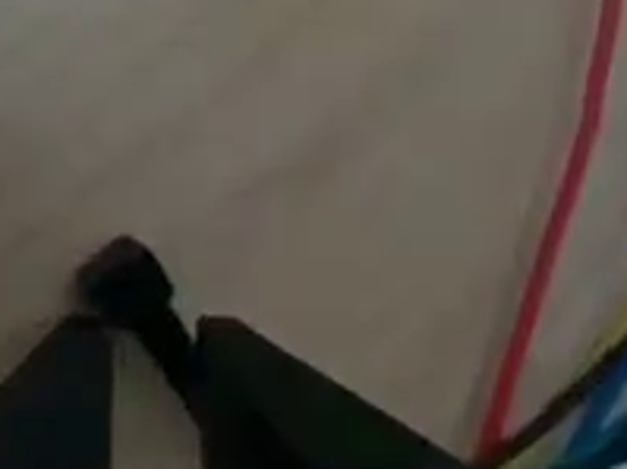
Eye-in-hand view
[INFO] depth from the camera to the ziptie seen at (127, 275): 10.9 centimetres.
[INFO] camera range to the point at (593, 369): 16.4 centimetres.
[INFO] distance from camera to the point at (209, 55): 11.4 centimetres.
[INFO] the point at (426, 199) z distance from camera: 13.9 centimetres.
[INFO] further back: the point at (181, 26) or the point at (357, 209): The point at (357, 209).
